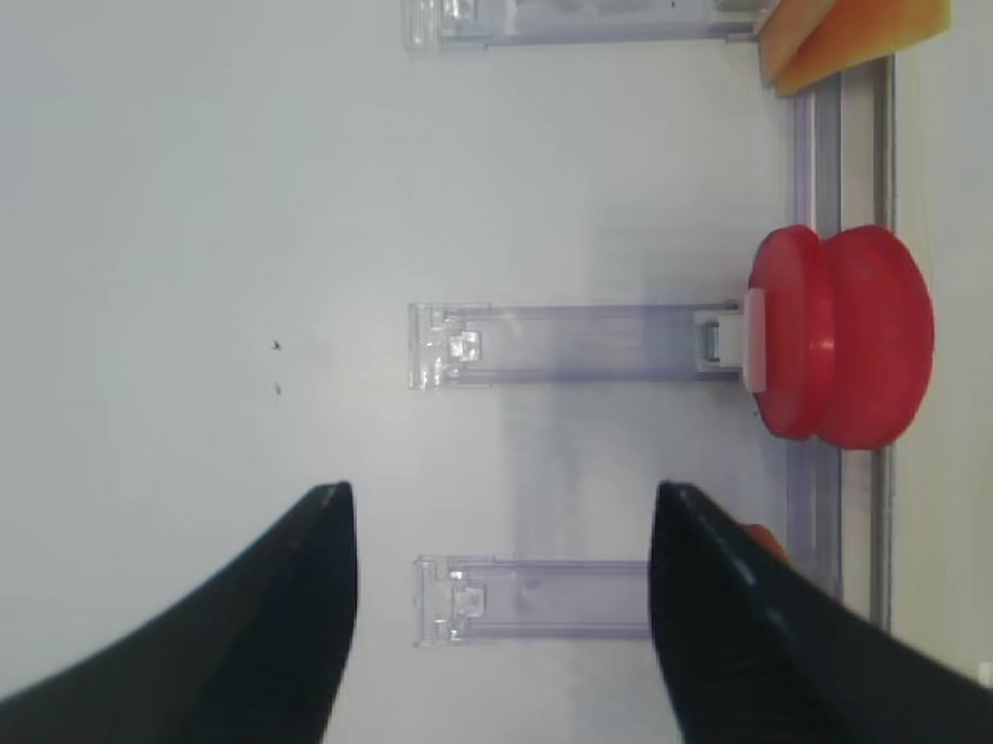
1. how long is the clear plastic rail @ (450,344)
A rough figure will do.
Approximately 137 mm
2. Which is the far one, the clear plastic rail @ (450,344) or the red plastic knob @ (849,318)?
The clear plastic rail
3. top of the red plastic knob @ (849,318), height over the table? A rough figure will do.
Approximately 84 mm
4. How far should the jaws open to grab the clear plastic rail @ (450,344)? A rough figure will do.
Approximately 33 mm
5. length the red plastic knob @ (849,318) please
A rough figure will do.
Approximately 78 mm
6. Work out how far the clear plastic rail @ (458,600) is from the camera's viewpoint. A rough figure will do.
Approximately 344 mm
